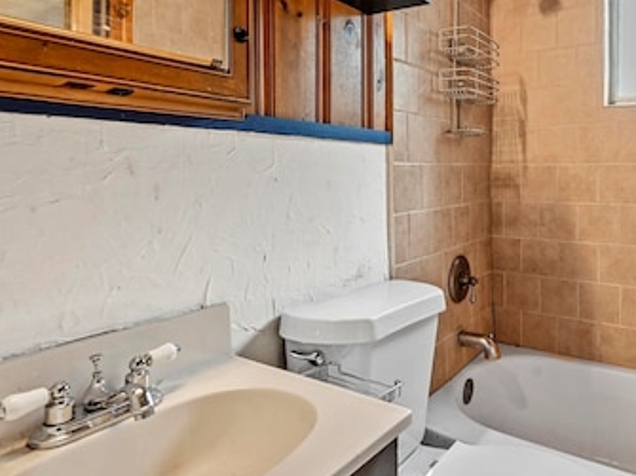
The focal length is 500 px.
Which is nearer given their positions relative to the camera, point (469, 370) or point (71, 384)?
point (71, 384)

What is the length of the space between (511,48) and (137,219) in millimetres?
1718

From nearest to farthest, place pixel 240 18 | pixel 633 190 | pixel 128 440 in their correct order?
pixel 128 440 < pixel 240 18 < pixel 633 190

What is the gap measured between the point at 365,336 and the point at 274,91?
614 millimetres

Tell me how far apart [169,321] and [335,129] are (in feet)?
2.01

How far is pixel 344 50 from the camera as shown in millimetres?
1391

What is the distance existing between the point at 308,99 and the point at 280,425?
0.77 m

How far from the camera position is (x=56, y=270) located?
93cm

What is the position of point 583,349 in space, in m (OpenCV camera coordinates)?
(1.11, 0.47, 1.99)

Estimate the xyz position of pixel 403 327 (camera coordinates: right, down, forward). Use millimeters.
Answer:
(220, 213, 1254)

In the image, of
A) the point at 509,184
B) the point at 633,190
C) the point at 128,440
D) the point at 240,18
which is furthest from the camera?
the point at 509,184

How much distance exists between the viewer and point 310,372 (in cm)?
123

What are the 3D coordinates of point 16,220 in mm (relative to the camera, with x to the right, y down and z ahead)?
(-438, -36, 878)

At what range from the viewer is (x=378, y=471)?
81cm

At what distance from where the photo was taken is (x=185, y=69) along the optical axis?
3.35 ft

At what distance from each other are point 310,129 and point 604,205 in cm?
131

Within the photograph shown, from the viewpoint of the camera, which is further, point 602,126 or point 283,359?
point 602,126

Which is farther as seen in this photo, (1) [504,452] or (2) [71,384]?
(1) [504,452]

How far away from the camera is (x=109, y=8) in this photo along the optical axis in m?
0.92

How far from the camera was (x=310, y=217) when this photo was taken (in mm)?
1325

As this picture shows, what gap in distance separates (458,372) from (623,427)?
0.66 m

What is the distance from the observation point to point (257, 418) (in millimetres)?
989

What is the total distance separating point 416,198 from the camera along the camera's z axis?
1682mm
